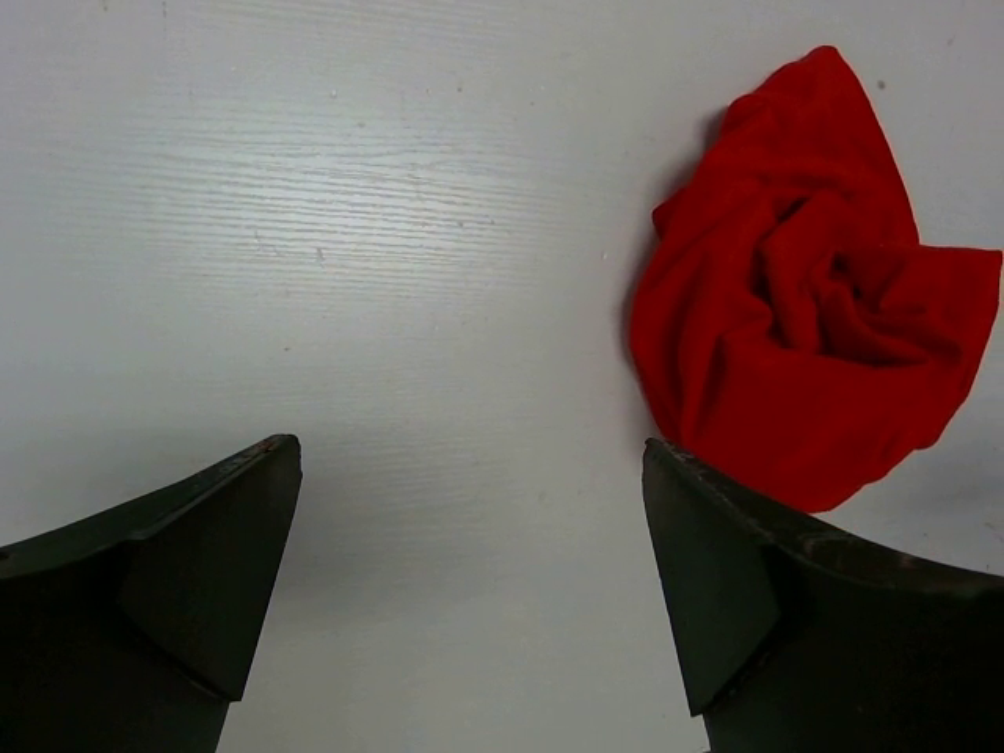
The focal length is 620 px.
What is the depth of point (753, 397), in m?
0.326
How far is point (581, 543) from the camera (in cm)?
39.2
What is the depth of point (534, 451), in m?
0.374
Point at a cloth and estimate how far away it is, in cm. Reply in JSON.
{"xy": [807, 341], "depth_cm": 33.7}
